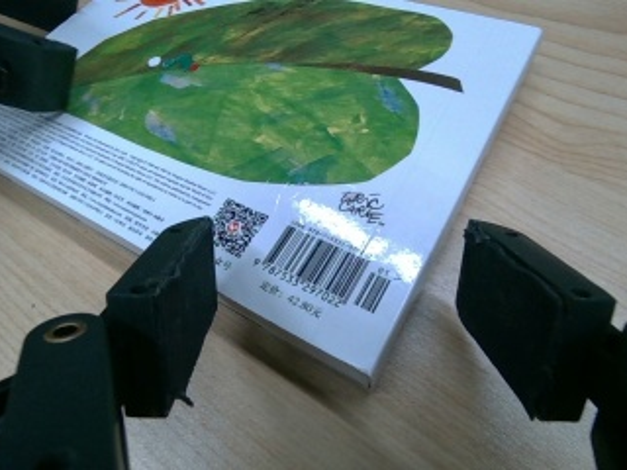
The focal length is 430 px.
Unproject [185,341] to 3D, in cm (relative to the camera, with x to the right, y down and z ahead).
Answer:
(-2.3, 1.9, 7.4)

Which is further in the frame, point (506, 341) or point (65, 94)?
point (65, 94)

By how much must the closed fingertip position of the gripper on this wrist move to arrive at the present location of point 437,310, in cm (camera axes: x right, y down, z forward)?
(2.7, 1.3, 0.1)

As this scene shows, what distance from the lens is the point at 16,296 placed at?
12.5 centimetres

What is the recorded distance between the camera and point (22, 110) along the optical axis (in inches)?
6.11

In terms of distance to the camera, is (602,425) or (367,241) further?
(367,241)

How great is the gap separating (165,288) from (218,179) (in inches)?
2.14

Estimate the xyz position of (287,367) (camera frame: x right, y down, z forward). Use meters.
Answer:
(-0.007, 0.034, 0.109)

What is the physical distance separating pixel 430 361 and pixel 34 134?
5.95 inches

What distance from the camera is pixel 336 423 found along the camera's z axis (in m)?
0.10

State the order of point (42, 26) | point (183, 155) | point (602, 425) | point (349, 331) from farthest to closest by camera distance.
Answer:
point (42, 26) > point (183, 155) > point (349, 331) > point (602, 425)

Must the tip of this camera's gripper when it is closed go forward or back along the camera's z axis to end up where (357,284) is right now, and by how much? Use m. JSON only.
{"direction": "back", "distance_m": 0.020}

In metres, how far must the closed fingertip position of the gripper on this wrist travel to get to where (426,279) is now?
0.03

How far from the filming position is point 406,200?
0.333 ft

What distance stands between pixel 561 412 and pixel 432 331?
0.140 ft

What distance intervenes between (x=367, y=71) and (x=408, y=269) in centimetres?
7.3

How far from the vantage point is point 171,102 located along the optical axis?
0.457 feet

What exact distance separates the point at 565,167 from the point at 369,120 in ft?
0.21

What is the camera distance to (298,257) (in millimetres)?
98

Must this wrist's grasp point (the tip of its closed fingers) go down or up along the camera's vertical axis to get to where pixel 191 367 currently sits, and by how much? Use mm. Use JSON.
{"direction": "down", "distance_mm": 18}

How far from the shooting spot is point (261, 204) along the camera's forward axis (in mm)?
107

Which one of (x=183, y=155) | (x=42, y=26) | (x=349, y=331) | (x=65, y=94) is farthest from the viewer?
(x=42, y=26)

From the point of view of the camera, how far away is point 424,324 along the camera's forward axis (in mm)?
111

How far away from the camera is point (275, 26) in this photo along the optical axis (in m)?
0.16

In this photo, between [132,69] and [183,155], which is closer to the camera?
[183,155]

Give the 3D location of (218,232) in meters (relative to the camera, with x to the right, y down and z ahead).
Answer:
(-0.023, -0.001, 0.104)
